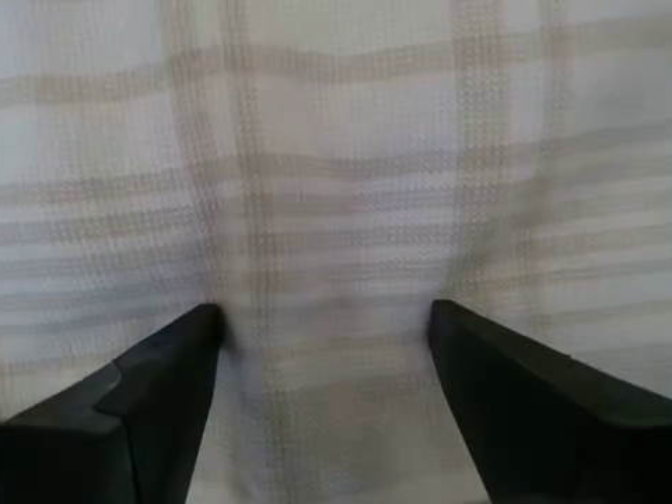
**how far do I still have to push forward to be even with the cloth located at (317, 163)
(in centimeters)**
1.1

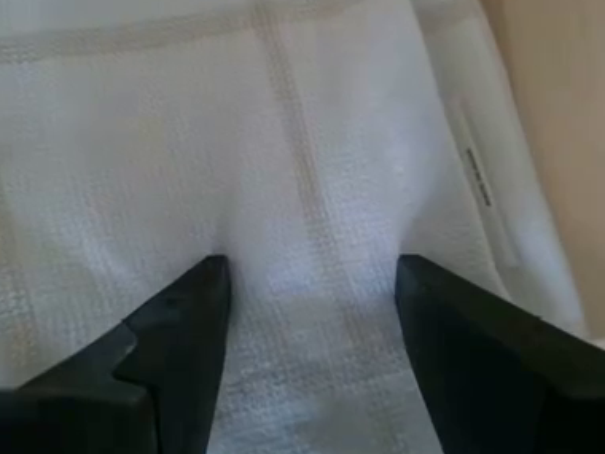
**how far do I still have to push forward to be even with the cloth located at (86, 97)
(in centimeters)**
1.0

